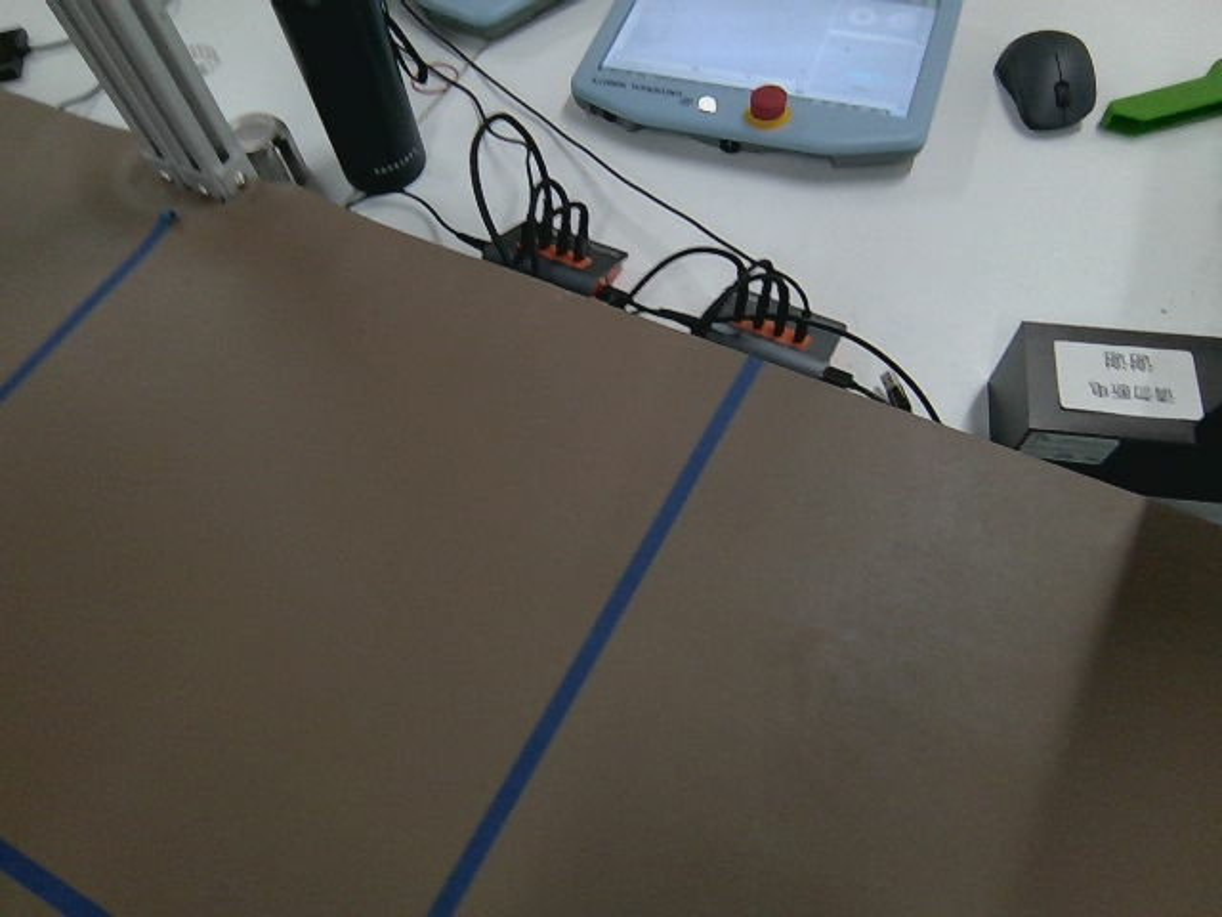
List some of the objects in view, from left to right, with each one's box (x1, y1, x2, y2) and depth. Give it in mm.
black box: [0, 29, 31, 82]; 819 mm
aluminum profile post: [48, 0, 256, 201]; 501 mm
black cylindrical bottle: [273, 0, 426, 193]; 628 mm
black box: [989, 323, 1222, 502]; 513 mm
black computer mouse: [995, 31, 1096, 132]; 705 mm
green plastic tool: [1102, 59, 1222, 136]; 700 mm

